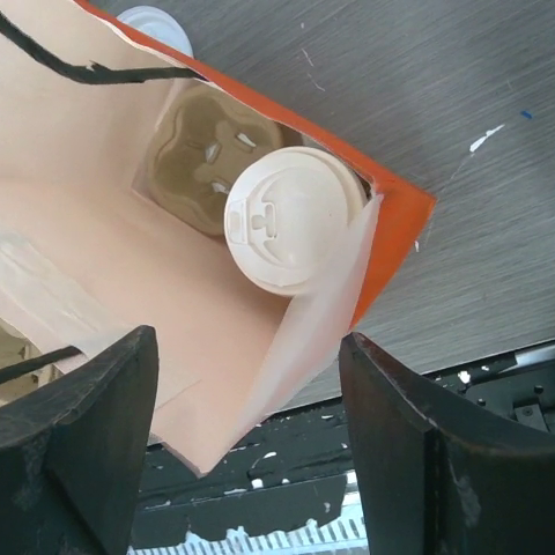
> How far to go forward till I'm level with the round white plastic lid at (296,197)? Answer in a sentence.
In the pointing direction, the distance still to close between the jaws and the round white plastic lid at (296,197) is 5.6 inches.
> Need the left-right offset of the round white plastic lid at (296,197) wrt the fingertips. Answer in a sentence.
The off-center distance of the round white plastic lid at (296,197) from the gripper centerline is 1.0 inches right.
